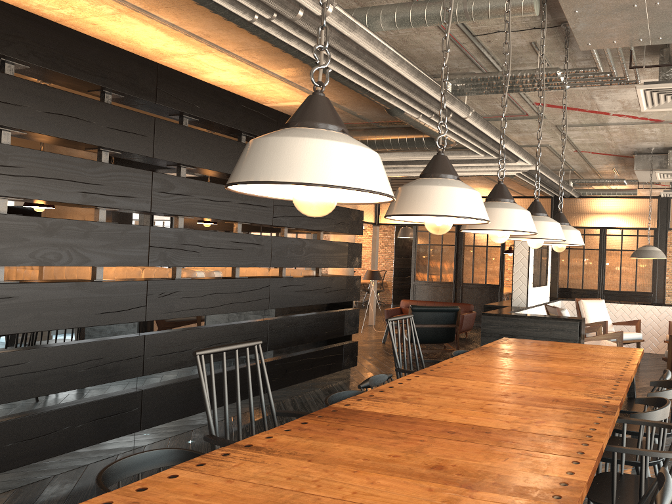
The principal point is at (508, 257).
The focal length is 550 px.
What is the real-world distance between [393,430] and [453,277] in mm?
10223

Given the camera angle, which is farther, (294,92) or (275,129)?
(294,92)

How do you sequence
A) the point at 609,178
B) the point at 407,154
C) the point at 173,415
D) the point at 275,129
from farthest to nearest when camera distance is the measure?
the point at 609,178, the point at 407,154, the point at 275,129, the point at 173,415

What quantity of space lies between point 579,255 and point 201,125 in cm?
803

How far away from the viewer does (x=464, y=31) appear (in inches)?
156

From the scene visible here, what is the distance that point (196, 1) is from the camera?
2998mm

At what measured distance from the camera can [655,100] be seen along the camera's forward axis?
4209 mm

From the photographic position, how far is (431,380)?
9.34ft

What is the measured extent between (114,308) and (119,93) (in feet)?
4.72

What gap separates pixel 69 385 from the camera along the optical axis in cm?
338

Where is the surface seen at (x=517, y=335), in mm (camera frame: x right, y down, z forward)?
(98, 896, 6255)

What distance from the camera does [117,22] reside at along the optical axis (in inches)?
160

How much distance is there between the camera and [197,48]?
454cm

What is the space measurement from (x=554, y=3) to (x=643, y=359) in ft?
20.3

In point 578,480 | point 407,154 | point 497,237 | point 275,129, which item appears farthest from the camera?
point 407,154

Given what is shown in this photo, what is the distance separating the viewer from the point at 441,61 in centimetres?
461

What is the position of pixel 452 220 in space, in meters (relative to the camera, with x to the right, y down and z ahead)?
(-0.19, -0.13, 1.87)

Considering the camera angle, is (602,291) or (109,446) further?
(602,291)

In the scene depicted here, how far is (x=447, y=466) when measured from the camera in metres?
1.67

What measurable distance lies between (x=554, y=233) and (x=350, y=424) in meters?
1.49

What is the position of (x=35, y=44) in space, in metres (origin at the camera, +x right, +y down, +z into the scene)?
(-2.73, -1.23, 3.14)

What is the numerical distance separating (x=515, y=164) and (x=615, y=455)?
17.6ft

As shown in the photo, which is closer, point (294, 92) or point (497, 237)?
point (497, 237)
